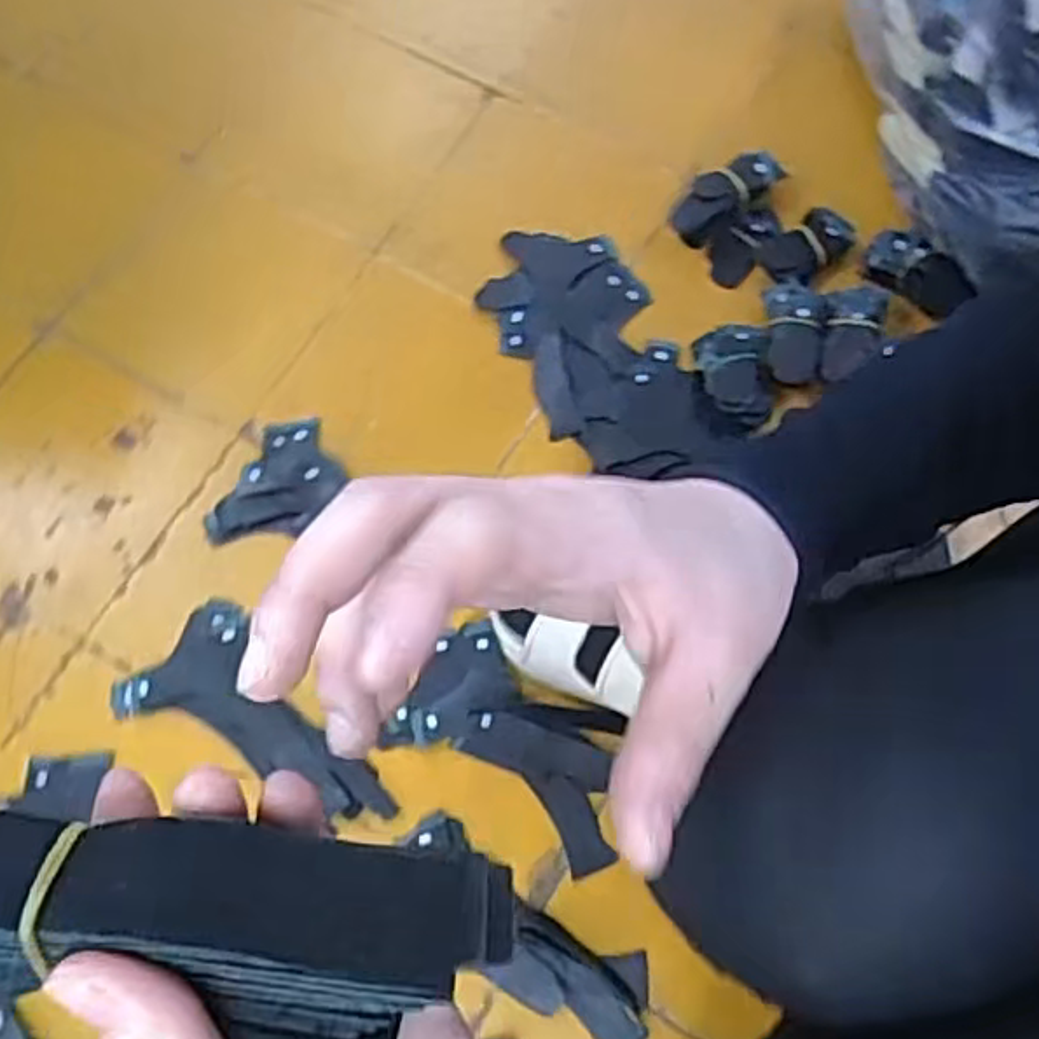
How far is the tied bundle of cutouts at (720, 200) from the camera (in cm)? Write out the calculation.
Endpoints: (668, 225), (786, 175)
Actual span ≈ 11.1 cm
Span in pixels = √((786 - 668)² + (225 - 175)²) = 128 px
Focal length ≈ 1040 px
Distance = focal length · actual span / span in pixels = 1040 · 11.1 / 128 = 90.2 cm
